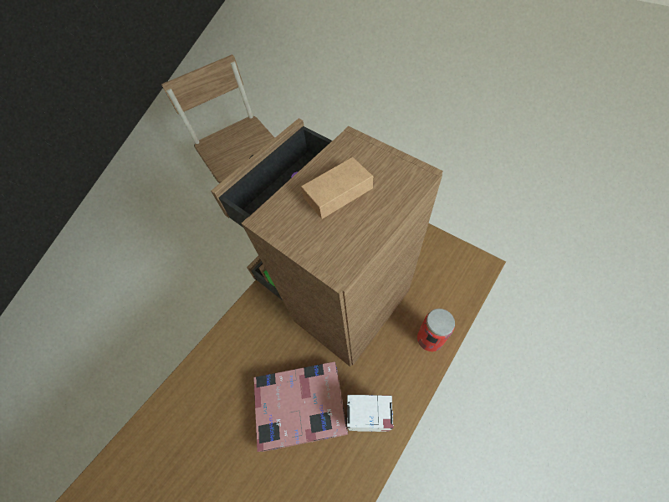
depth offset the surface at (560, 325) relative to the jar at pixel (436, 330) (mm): 1042
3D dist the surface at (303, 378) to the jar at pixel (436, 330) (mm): 339
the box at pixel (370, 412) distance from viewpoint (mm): 685
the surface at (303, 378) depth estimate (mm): 817
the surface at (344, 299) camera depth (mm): 495
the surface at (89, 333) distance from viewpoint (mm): 1989
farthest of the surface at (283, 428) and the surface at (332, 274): surface at (283, 428)
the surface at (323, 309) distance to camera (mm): 603
